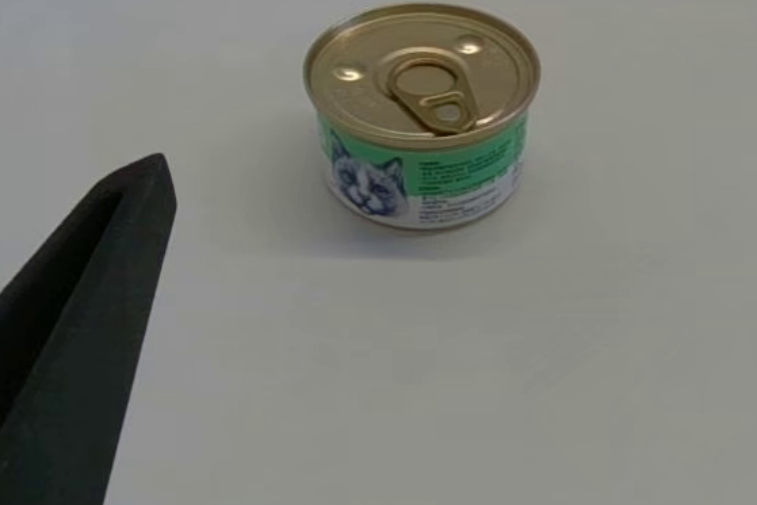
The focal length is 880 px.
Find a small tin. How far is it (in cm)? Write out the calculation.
Pixel: (420, 71)
Edges: (318, 116), (526, 116)
Span in the image = 526 − 318 = 208 px
True span ≈ 5.4 cm
Depth = focal length × true span ÷ span in the image = 880 × 5.4 ÷ 208 = 22.8 cm
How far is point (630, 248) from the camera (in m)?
0.24
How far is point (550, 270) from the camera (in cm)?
23.6
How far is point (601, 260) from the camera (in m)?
0.24
